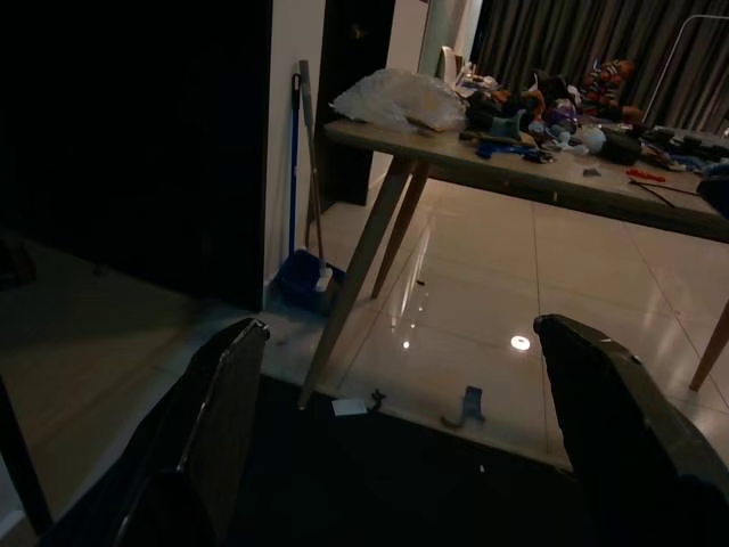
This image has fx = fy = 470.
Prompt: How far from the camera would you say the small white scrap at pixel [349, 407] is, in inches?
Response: The camera is 44.9in from the small white scrap at pixel [349, 407].

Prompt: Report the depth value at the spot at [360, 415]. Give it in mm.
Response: It's roughly 1121mm from the lens.

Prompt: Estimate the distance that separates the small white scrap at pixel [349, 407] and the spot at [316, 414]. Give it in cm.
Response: 8.4cm or so.

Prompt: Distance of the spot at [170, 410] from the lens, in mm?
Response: It's 75mm away.

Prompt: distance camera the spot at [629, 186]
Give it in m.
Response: Around 0.806m.

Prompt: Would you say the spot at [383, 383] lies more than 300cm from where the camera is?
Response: No

